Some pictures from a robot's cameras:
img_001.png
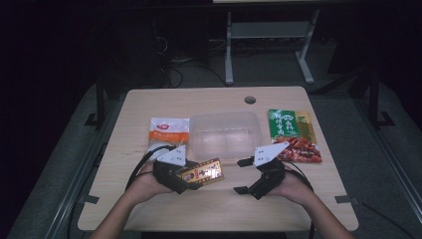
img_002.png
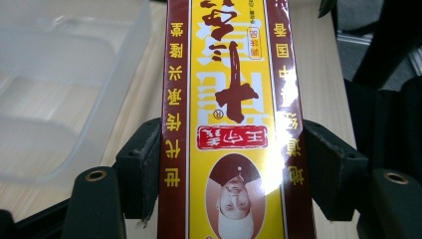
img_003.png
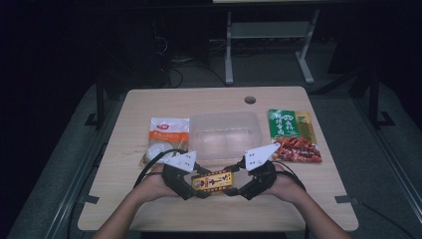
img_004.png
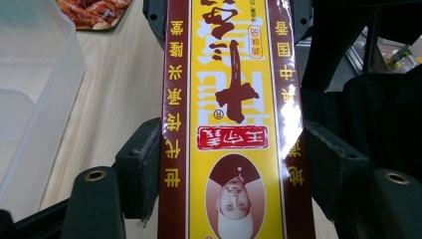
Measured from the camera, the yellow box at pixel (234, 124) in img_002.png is 86 millimetres away.
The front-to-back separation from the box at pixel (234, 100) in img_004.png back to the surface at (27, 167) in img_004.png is 55 millimetres.
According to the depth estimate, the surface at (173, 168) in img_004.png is 81 millimetres from the camera.
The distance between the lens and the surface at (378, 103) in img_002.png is 318 millimetres.
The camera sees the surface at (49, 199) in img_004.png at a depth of 166 millimetres.
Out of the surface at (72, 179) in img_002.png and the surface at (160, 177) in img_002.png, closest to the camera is the surface at (160, 177) in img_002.png.
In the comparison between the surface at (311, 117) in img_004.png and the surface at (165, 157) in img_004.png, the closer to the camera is the surface at (165, 157) in img_004.png.
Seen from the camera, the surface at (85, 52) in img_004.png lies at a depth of 262 millimetres.
